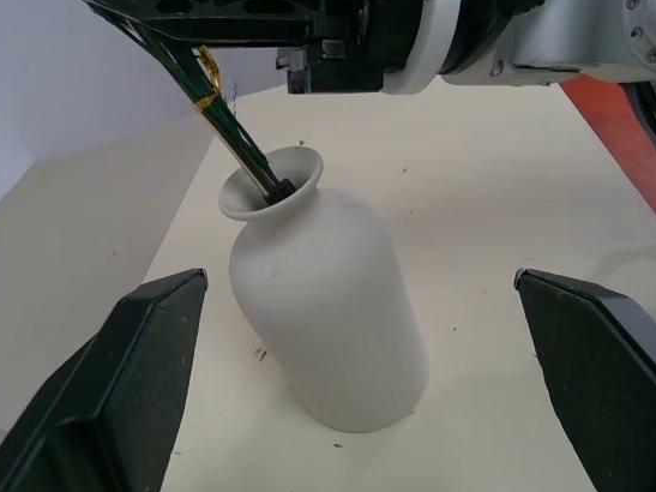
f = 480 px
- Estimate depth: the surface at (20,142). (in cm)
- 78.8 cm
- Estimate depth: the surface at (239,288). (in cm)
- 19.7 cm
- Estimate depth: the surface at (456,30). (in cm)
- 16.9 cm
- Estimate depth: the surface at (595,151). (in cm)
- 35.2 cm
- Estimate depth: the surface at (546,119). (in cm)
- 40.3 cm
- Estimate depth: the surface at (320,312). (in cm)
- 18.6 cm
